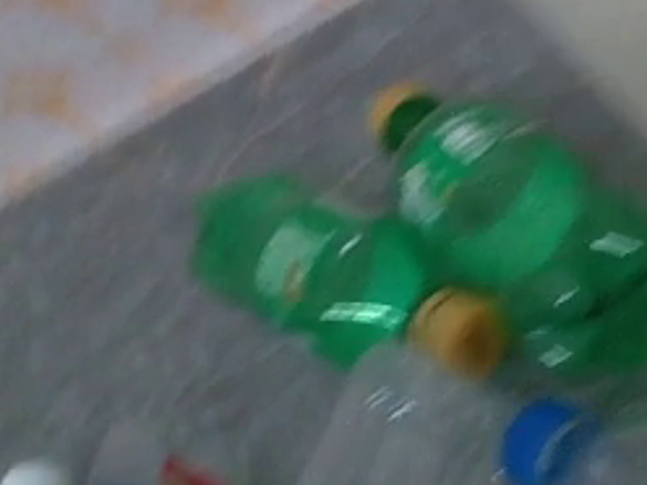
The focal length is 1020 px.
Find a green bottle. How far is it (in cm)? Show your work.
Pixel: (343, 277)
Edge pixels: (314, 339), (388, 220)
Size in pixels = √((388 - 314)² + (339 - 220)²) = 140 px
Actual size ≈ 5.3 cm
Distance = focal length × actual size / size in pixels = 1020 × 5.3 / 140 = 38.6 cm
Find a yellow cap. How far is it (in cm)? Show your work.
Pixel: (457, 329)
Edge pixels: (417, 308), (506, 353)
Size in pixels = √((506 - 417)² + (353 - 308)²) = 100 px
Actual size ≈ 3.6 cm
Distance = focal length × actual size / size in pixels = 1020 × 3.6 / 100 = 36.7 cm
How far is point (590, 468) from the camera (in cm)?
29.3
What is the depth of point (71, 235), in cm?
61.7
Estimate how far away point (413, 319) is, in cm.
36.7
